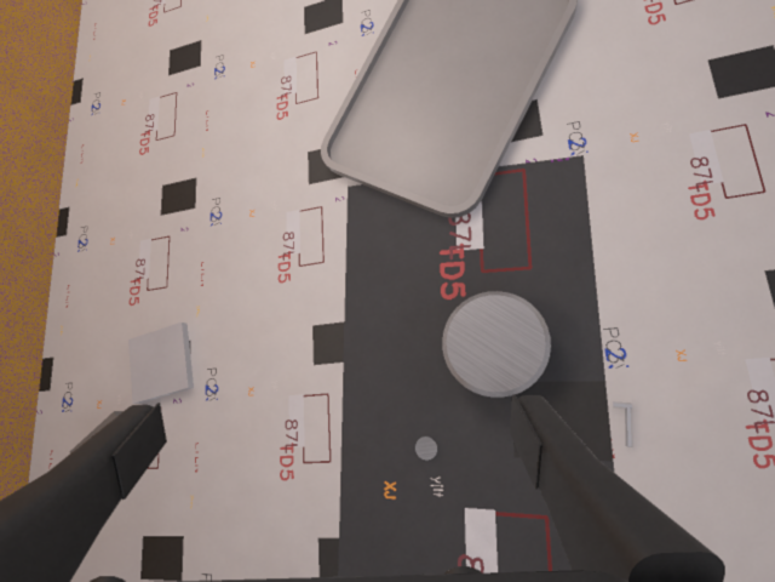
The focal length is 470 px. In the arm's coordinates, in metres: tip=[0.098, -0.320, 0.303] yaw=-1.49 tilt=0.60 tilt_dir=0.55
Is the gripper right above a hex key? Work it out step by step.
Hex key: pixel (627, 420)
Spot straight below the gripper: (484, 402)
Offset right in the image: about 0.107 m
Offset up in the image: about -0.015 m
Image right, in the arm's axes = (cos(yaw), sin(yaw)) = (cos(-1.49), sin(-1.49)) = (0.081, -0.997)
Image up, in the arm's axes = (-sin(yaw), cos(yaw)) = (0.997, 0.081)
Move = offset right * image right + offset up * image up = 0.107 * (0.081, -0.997) + (-0.015) * (0.997, 0.081) = (-0.006, -0.108) m
New position = tip + move = (0.098, -0.320) + (-0.006, -0.108) = (0.092, -0.428) m
Length of the move = sqrt((-0.006)^2 + (-0.108)^2) = 0.108 m
Lined up (within 0.02 m)? 0.108 >= 0.02, so no
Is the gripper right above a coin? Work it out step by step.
Coin: pixel (426, 448)
Spot straight below the gripper: (484, 402)
Offset right in the image: about -0.052 m
Offset up in the image: about -0.037 m
Image right, in the arm's axes = (cos(yaw), sin(yaw)) = (cos(-1.49), sin(-1.49)) = (0.081, -0.997)
Image up, in the arm's axes = (-sin(yaw), cos(yaw)) = (0.997, 0.081)
Move = offset right * image right + offset up * image up = -0.052 * (0.081, -0.997) + (-0.037) * (0.997, 0.081) = (-0.041, 0.049) m
New position = tip + move = (0.098, -0.320) + (-0.041, 0.049) = (0.057, -0.271) m
Length of the move = sqrt((-0.041)^2 + 0.049^2) = 0.064 m
Lined up (within 0.02 m)? 0.064 >= 0.02, so no
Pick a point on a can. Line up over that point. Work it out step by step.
Can: pixel (497, 344)
Spot straight below the gripper: (484, 402)
Offset right in the image: about 0.016 m
Offset up in the image: about 0.045 m
Image right, in the arm's axes = (cos(yaw), sin(yaw)) = (cos(-1.49), sin(-1.49)) = (0.081, -0.997)
Image up, in the arm's axes = (-sin(yaw), cos(yaw)) = (0.997, 0.081)
Move = offset right * image right + offset up * image up = 0.016 * (0.081, -0.997) + 0.045 * (0.997, 0.081) = (0.046, -0.012) m
New position = tip + move = (0.098, -0.320) + (0.046, -0.012) = (0.144, -0.332) m
Length of the move = sqrt(0.046^2 + (-0.012)^2) = 0.048 m
Already lined up (within 0.02 m)? 0.048 >= 0.02, so no
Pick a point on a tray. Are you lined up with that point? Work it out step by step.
Tray: pixel (445, 97)
Spot straight below the gripper: (484, 402)
Offset right in the image: about -0.020 m
Offset up in the image: about 0.297 m
Image right, in the arm's axes = (cos(yaw), sin(yaw)) = (cos(-1.49), sin(-1.49)) = (0.081, -0.997)
Image up, in the arm's axes = (-sin(yaw), cos(yaw)) = (0.997, 0.081)
Move = offset right * image right + offset up * image up = -0.020 * (0.081, -0.997) + 0.297 * (0.997, 0.081) = (0.294, 0.044) m
New position = tip + move = (0.098, -0.320) + (0.294, 0.044) = (0.392, -0.276) m
Length of the move = sqrt(0.294^2 + 0.044^2) = 0.297 m
Lined up (within 0.02 m)? 0.297 >= 0.02, so no
